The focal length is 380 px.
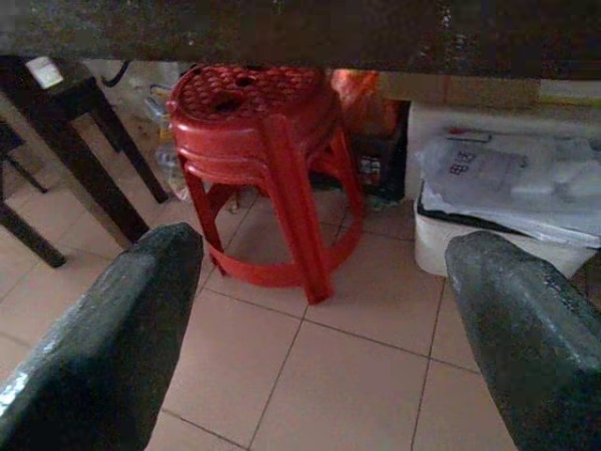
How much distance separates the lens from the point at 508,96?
74.8cm

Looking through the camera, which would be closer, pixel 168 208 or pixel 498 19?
pixel 498 19

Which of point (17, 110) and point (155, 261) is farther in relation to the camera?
point (17, 110)

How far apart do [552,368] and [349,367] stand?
30.52 inches

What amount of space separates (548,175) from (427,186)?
200 mm

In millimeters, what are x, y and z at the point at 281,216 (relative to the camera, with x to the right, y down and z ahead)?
(-38, -7, 691)

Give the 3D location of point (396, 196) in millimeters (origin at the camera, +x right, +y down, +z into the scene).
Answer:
(252, -63, 1018)

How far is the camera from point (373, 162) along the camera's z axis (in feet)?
3.211

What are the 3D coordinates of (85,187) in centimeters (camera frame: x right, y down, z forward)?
(-42.9, -6.6, 75.0)

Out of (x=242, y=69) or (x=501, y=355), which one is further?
(x=242, y=69)

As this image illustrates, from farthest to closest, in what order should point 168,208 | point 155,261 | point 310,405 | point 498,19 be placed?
point 168,208 → point 310,405 → point 498,19 → point 155,261

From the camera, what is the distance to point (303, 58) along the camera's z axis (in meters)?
0.334

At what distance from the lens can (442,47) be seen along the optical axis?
0.285 m

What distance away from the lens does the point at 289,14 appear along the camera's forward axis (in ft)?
1.001

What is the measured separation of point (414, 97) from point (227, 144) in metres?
0.452

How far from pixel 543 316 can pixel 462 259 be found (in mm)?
30

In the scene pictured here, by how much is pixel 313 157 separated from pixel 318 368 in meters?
0.443

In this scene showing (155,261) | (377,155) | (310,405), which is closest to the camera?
(155,261)

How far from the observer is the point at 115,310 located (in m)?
0.062

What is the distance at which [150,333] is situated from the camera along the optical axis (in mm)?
70

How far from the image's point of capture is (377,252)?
0.933 m

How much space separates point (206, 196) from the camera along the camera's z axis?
0.804 meters

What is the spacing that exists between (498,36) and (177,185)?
976mm
